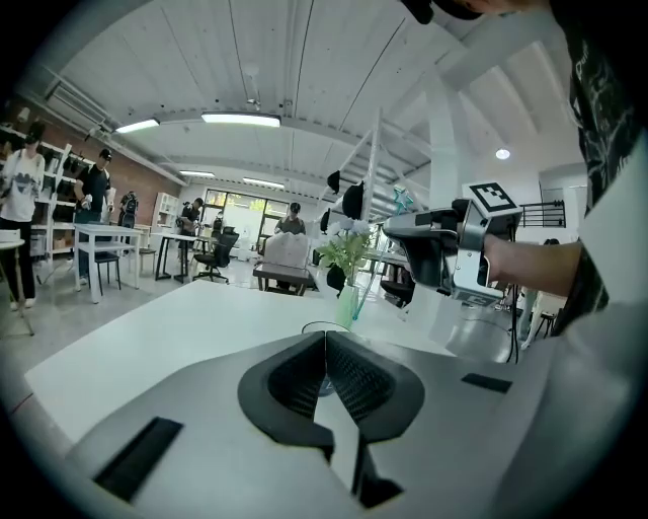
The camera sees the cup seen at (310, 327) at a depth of 0.7 feet.
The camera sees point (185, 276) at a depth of 7.9 feet.
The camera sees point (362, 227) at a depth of 1.3 feet.
